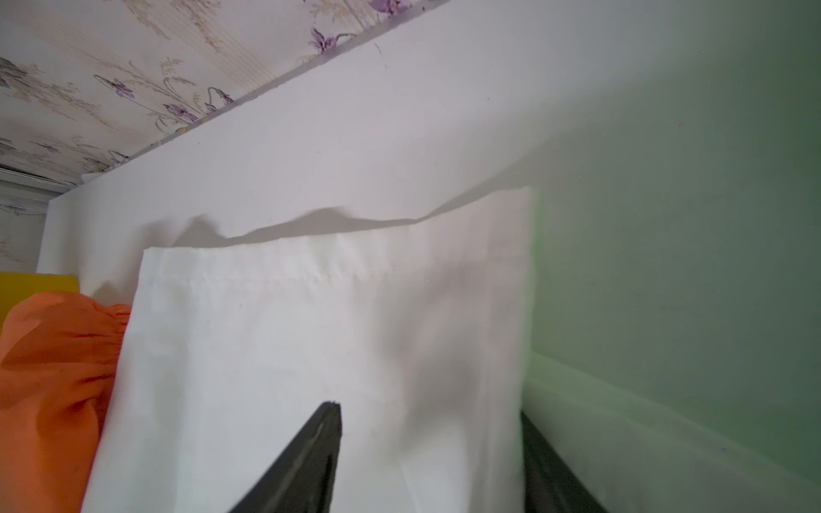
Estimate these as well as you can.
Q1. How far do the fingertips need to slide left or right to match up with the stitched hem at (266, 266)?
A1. From here, 3.2 in to the left.

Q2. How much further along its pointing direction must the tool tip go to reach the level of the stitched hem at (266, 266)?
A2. Close to 2.9 in.

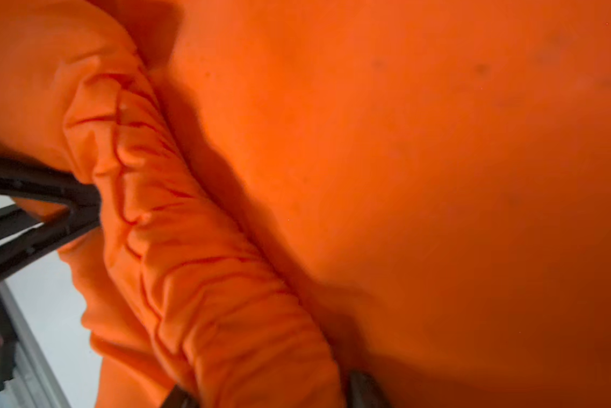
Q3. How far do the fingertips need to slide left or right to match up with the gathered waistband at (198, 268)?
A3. From here, 0.8 in to the left.

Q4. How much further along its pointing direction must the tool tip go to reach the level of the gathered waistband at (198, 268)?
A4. Close to 0.6 in.

